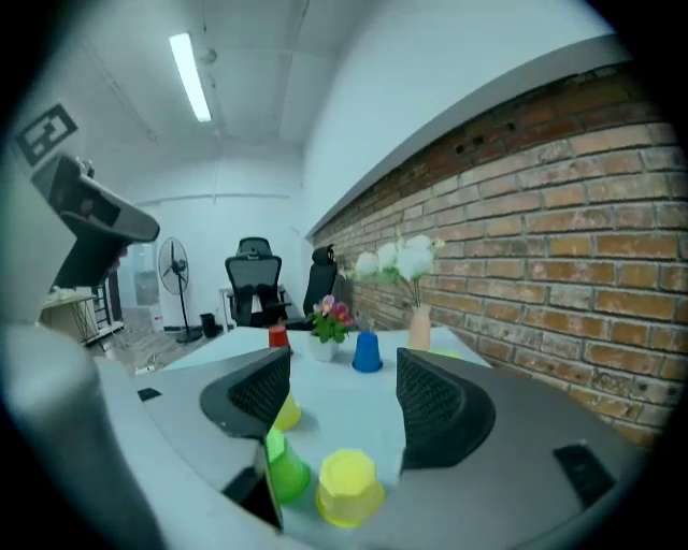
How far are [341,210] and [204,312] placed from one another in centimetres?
252.4

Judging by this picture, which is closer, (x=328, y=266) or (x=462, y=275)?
(x=462, y=275)

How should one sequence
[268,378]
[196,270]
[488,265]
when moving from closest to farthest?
[268,378], [488,265], [196,270]

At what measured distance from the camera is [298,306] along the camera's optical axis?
2591 mm

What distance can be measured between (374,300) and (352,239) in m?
0.526

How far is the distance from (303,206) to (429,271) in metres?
2.457

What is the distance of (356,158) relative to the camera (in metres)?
0.810

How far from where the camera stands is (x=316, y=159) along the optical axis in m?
1.647

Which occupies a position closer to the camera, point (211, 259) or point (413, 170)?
point (413, 170)

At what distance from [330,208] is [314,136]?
1349 mm

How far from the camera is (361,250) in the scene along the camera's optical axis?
1118 millimetres

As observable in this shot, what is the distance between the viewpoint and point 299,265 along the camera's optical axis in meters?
2.598

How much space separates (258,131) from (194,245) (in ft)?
7.014

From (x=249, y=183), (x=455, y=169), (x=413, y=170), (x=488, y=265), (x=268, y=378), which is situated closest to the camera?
(x=268, y=378)

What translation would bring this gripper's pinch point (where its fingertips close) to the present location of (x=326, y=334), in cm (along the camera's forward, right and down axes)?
(25.2, -3.4, 9.3)

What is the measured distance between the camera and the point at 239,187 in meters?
2.187

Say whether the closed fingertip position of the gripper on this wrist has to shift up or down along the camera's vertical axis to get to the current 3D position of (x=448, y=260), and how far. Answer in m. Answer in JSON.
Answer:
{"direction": "up", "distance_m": 0.092}

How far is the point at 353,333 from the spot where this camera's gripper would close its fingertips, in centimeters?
46.9

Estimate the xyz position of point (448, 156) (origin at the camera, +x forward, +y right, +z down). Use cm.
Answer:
(45.8, 38.2, -42.2)

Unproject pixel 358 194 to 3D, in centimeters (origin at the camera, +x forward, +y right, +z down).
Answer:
(101.1, 9.6, -50.6)

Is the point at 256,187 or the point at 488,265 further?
the point at 256,187

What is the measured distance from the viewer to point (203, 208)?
2.001 meters

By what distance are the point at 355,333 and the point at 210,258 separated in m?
2.630

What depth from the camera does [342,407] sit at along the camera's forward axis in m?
0.230

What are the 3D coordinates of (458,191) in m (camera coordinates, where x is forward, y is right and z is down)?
(0.456, 0.392, -0.274)

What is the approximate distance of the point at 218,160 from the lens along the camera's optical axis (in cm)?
200.6

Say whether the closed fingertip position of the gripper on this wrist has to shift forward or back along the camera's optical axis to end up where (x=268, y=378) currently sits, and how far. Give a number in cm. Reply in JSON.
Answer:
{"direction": "back", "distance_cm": 4.2}
